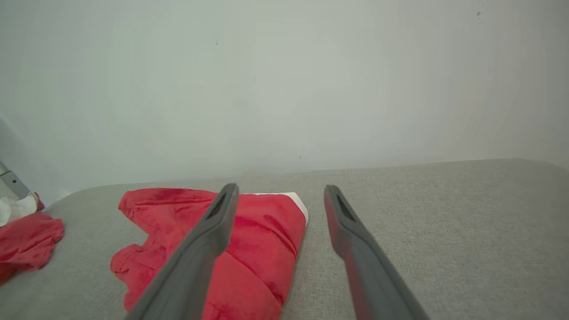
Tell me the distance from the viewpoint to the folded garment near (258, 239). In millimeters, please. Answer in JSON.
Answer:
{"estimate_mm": 202}
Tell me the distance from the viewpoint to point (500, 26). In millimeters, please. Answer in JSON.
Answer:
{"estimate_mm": 391}
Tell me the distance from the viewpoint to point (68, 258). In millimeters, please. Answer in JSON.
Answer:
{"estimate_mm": 294}
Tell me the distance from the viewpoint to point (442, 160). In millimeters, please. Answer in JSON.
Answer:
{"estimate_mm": 564}
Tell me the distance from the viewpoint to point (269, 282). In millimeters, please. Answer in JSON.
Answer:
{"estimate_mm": 177}
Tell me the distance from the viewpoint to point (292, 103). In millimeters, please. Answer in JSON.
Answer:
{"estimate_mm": 560}
